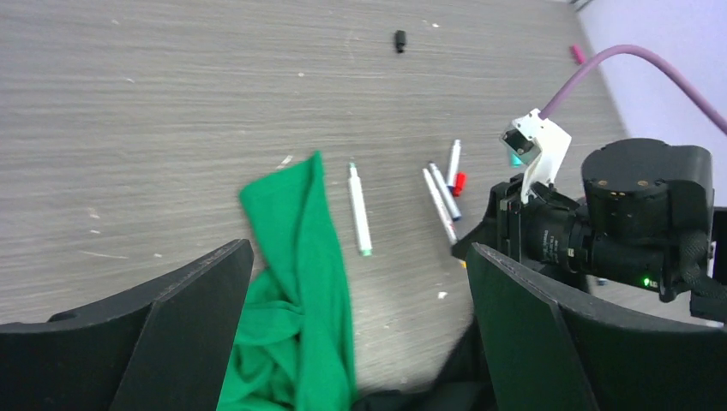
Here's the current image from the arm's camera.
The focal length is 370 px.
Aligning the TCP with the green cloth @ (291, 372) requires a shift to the left.
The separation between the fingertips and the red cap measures 37.2 centimeters.
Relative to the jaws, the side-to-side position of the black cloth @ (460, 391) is 9.8 centimeters to the right.
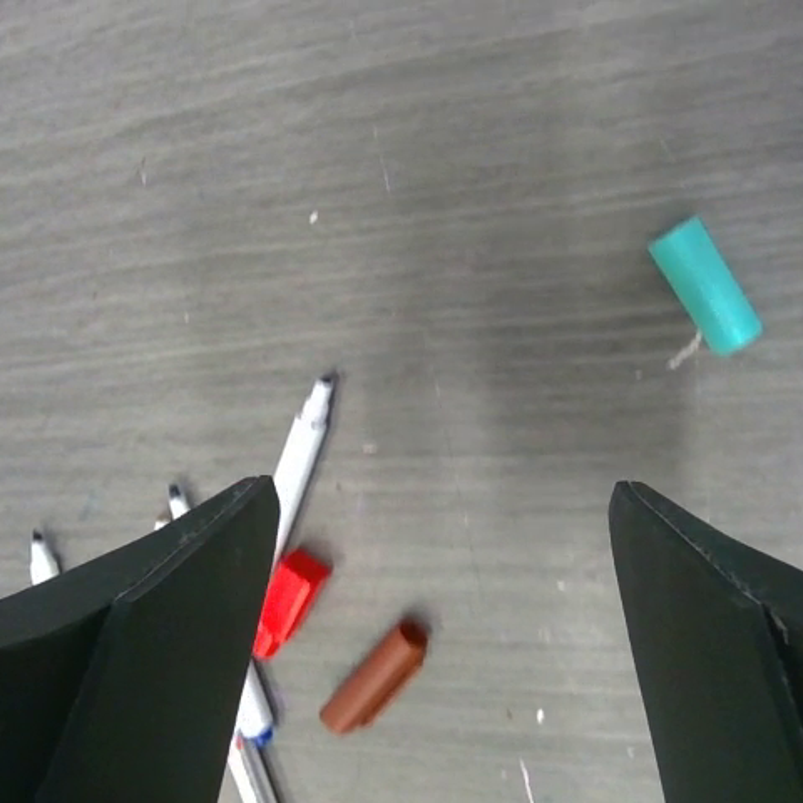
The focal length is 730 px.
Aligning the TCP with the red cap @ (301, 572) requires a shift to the left.
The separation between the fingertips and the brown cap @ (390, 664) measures 7.9 centimeters.
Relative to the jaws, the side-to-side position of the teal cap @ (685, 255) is 5.4 centimeters to the right.
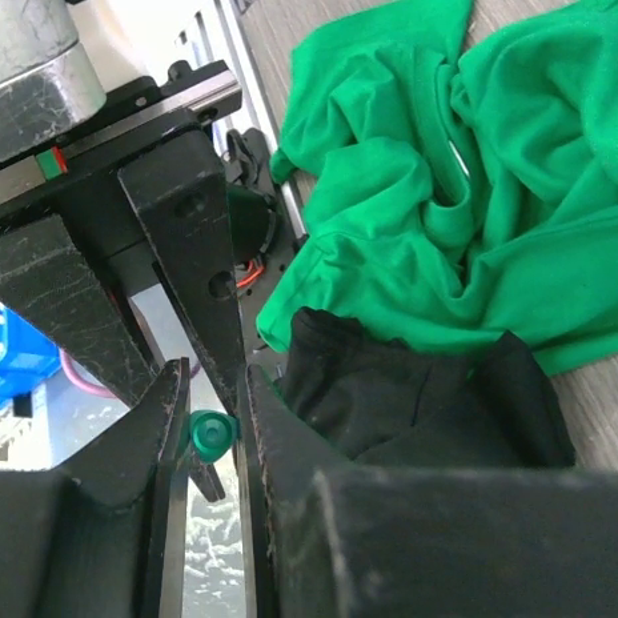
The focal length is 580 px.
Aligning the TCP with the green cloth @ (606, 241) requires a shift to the right.
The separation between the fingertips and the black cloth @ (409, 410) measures 16.1 centimeters.
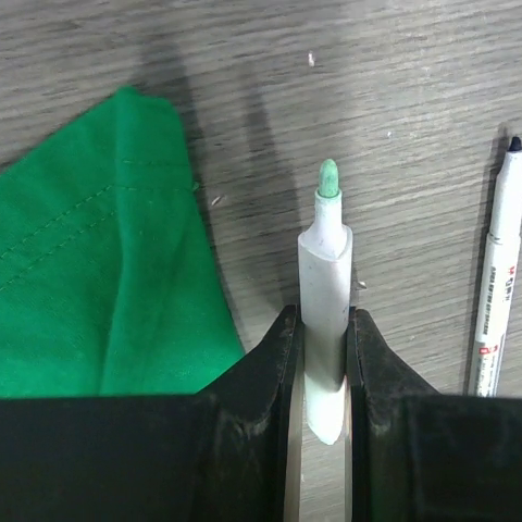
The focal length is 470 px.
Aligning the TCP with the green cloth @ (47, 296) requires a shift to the left.
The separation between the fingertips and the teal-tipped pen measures 5.2 centimeters.
